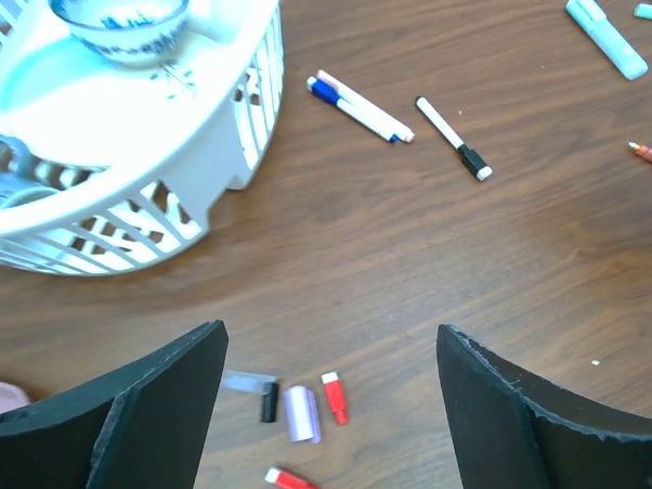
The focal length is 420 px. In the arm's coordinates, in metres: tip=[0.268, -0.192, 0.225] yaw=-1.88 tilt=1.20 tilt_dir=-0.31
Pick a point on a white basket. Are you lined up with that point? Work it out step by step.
White basket: at (217, 163)
Going straight down, the gripper lands at: (343, 383)
Gap right in the picture ≈ -0.093 m
Gap up in the picture ≈ 0.151 m
Picture right, in the arm's axes = (cos(yaw), sin(yaw)) = (cos(-1.88), sin(-1.88)) = (-0.304, -0.953)
Picture up, in the arm's axes = (-sin(yaw), cos(yaw)) = (0.953, -0.304)
Move = gap right · picture right + gap up · picture up = -0.093 · (-0.304, -0.953) + 0.151 · (0.953, -0.304) = (0.172, 0.043) m
Target = tip + move = (0.268, -0.192) + (0.172, 0.043) = (0.440, -0.149) m
Length of the move = √(0.172² + 0.043²) = 0.177 m
Lined up (within 0.02 m)? 0.177 ≥ 0.02, so no
